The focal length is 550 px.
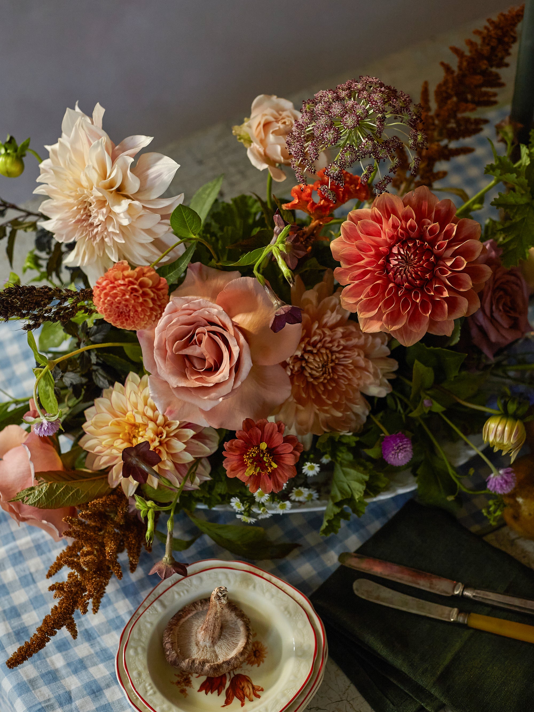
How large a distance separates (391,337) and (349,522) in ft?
0.68

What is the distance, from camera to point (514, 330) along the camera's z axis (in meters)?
0.52

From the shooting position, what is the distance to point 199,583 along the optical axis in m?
0.50

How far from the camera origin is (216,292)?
16.6 inches

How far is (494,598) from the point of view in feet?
1.63

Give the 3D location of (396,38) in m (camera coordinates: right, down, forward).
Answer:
(0.28, -0.68, 1.17)

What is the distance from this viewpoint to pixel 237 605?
49 cm

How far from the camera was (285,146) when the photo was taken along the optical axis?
18.5 inches

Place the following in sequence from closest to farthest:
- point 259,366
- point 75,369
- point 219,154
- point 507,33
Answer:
point 259,366, point 75,369, point 507,33, point 219,154

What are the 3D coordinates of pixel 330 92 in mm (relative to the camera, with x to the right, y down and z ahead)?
(47, -194, 405)

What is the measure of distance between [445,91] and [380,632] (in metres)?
0.57

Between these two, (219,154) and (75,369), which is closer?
(75,369)

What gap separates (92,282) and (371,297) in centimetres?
25

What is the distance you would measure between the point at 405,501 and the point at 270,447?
24 centimetres

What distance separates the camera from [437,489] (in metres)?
0.54

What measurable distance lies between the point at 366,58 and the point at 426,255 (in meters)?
0.96

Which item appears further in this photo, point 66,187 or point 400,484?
point 400,484

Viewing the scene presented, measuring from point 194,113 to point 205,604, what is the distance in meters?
0.92

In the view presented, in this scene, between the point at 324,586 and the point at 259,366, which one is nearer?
the point at 259,366

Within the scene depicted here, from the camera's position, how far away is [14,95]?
896 mm

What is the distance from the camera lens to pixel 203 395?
0.39 metres

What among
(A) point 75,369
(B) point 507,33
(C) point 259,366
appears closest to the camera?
(C) point 259,366

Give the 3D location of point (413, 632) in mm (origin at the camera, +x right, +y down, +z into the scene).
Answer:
(130, 246, 489)
